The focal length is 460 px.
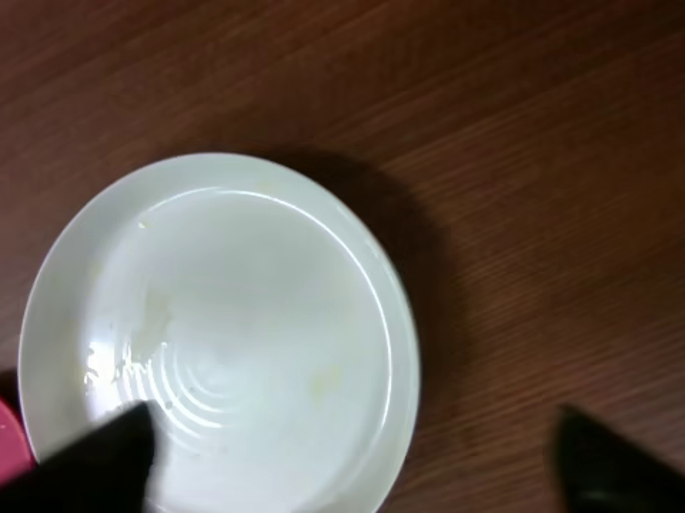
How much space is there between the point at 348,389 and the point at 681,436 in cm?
13.6

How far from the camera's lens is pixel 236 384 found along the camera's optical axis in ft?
0.715

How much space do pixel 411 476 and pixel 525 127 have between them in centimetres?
16.2

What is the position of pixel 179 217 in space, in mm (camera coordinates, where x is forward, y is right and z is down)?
(218, -76, -18)

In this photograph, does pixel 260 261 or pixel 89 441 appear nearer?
pixel 89 441

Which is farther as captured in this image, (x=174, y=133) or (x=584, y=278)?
(x=174, y=133)

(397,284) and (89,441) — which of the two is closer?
(89,441)

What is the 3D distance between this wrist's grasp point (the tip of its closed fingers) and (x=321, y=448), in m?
0.123

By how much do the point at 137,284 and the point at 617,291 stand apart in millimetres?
216

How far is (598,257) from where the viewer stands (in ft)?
0.631

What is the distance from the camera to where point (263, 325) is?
0.216 meters

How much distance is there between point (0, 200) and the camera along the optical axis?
26.0 centimetres

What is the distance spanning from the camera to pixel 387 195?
21.4 cm

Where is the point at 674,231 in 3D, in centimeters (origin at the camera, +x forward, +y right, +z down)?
(18.7, 13.8, -1.0)

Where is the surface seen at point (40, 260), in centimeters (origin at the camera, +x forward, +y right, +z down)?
(25.2, -16.2, 0.2)

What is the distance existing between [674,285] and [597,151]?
0.064 m

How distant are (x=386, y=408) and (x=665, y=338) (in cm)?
11.9

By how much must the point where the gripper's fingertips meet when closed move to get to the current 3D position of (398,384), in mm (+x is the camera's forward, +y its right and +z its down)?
(94, 21, 18)

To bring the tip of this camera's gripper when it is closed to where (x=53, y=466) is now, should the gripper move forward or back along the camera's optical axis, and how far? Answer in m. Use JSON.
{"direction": "back", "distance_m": 0.029}

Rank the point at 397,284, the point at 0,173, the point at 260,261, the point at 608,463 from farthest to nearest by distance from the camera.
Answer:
the point at 0,173
the point at 260,261
the point at 397,284
the point at 608,463

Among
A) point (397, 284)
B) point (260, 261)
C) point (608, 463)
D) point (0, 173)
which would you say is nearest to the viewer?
point (608, 463)

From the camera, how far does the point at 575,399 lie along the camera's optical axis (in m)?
0.190

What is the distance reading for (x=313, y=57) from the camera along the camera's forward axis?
226mm

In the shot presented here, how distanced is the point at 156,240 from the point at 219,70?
3.63 inches

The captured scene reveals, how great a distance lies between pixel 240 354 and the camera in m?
0.218

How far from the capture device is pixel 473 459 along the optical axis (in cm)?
19.7

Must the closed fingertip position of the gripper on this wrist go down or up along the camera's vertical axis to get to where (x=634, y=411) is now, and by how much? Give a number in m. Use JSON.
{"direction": "down", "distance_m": 0.029}
